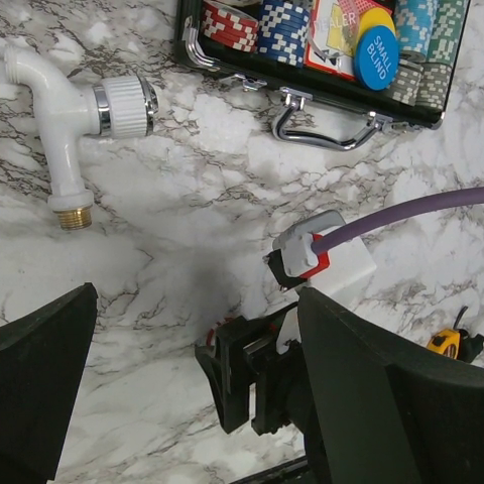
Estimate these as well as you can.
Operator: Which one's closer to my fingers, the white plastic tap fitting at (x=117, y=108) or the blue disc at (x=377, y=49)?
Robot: the white plastic tap fitting
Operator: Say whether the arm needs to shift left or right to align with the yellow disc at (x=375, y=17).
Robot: right
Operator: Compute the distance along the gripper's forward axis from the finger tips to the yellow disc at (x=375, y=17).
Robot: 27.3 centimetres
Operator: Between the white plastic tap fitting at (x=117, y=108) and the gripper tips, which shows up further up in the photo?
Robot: the white plastic tap fitting at (x=117, y=108)
